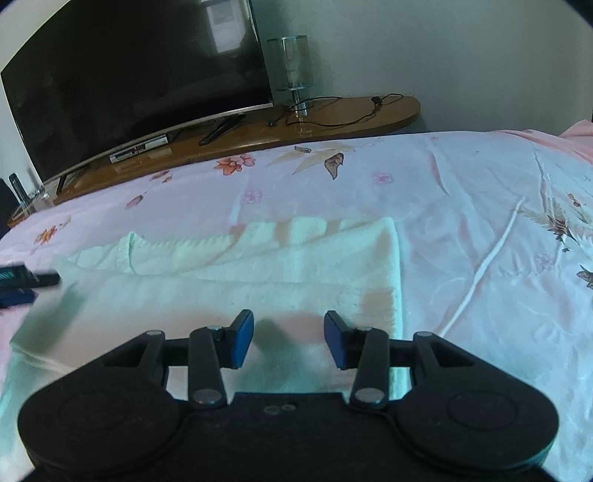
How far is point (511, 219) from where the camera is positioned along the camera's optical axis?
0.705 ft

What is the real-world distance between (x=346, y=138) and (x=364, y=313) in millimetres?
599

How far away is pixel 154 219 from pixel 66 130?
3.164 feet

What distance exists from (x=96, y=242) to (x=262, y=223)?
0.25 metres

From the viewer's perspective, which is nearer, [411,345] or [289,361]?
[411,345]

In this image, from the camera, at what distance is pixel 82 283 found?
0.805ft

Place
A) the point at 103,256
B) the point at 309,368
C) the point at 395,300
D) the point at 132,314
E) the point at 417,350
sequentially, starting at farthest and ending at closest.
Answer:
the point at 103,256
the point at 132,314
the point at 395,300
the point at 309,368
the point at 417,350

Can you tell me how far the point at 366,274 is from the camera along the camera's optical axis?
0.640ft

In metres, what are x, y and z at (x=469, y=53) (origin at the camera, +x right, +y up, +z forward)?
(0.721, 0.792, 0.709)

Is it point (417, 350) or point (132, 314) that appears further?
point (132, 314)

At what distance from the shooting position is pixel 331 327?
0.12 metres

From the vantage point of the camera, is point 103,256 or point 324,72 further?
point 324,72

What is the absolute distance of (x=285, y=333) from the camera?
0.545ft

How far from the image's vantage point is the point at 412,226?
0.771ft

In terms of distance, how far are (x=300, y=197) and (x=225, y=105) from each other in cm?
64.4

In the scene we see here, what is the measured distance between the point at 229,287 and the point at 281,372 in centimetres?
8.3

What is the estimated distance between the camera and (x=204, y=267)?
23.3 cm

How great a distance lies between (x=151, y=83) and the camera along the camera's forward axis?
2.280ft

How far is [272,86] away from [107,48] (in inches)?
23.83

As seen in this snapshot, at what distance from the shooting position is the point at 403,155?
336 mm

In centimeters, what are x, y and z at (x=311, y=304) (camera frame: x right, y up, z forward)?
(1.5, -3.4, 17.8)

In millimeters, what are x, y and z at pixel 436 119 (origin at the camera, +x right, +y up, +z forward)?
(611, 546, 930)

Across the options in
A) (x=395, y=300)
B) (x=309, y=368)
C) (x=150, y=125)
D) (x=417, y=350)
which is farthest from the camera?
(x=150, y=125)
